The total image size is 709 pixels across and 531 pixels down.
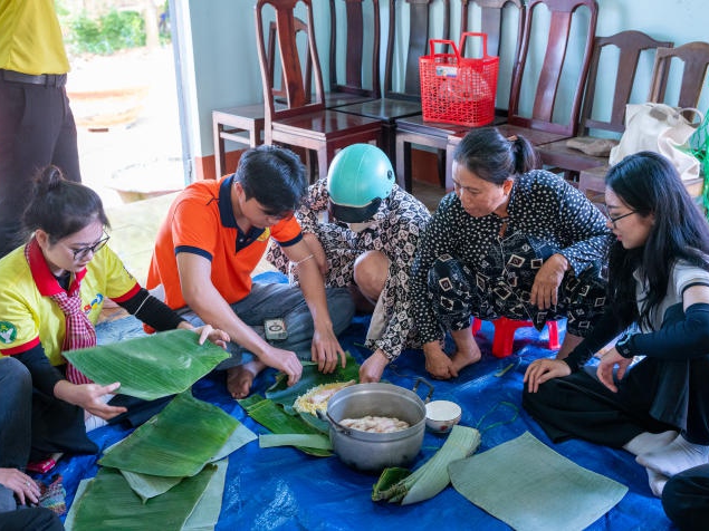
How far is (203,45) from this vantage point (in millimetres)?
4136

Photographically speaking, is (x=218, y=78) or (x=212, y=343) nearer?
(x=212, y=343)

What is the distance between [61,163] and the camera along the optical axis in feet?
9.59

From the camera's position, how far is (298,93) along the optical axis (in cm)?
390

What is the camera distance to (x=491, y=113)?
3.49 metres

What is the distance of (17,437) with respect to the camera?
1.75m

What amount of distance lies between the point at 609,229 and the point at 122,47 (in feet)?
15.1

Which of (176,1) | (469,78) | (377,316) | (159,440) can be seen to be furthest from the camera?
(176,1)

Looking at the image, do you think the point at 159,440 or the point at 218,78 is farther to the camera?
the point at 218,78

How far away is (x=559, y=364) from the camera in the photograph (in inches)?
81.2

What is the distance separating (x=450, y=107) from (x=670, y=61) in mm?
934

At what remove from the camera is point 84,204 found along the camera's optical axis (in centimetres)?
176

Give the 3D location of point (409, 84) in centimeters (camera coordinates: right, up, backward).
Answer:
(30, 98, -409)

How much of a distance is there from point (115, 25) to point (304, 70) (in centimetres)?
182

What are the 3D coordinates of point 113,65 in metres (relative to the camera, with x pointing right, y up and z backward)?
(-1.88, 1.56, -5.88)

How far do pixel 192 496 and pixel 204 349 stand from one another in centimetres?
36

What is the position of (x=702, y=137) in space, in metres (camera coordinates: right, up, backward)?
(1.38, 0.51, -3.01)

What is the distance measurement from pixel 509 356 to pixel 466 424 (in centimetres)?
41

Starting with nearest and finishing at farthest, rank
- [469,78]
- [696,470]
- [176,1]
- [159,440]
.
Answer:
[696,470] → [159,440] → [469,78] → [176,1]

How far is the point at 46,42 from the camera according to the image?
8.82ft

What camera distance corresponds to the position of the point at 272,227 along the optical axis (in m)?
2.28

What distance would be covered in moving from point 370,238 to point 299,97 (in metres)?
1.73

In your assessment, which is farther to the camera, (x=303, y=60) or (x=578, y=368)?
(x=303, y=60)
